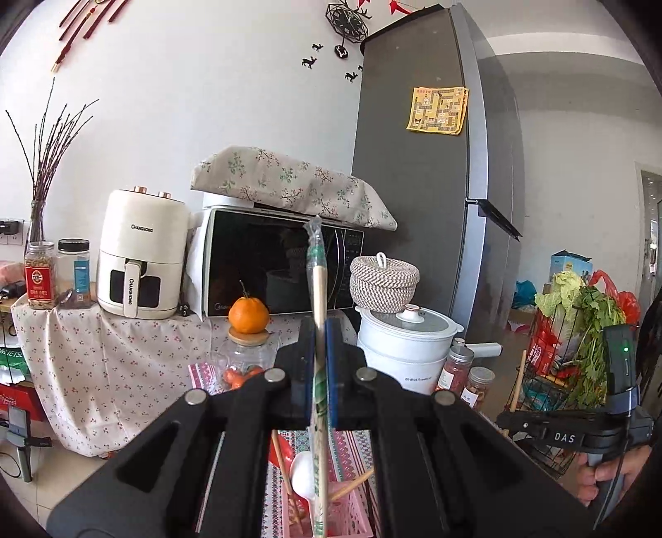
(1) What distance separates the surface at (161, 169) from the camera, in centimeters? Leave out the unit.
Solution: 66.2
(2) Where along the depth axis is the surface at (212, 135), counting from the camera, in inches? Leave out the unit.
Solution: 29.1
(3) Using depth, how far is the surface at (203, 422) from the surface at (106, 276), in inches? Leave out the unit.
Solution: 22.9
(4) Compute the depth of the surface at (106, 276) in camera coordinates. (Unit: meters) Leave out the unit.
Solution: 0.423
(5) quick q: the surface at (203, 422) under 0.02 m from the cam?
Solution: no
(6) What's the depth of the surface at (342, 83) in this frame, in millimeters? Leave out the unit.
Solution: 994
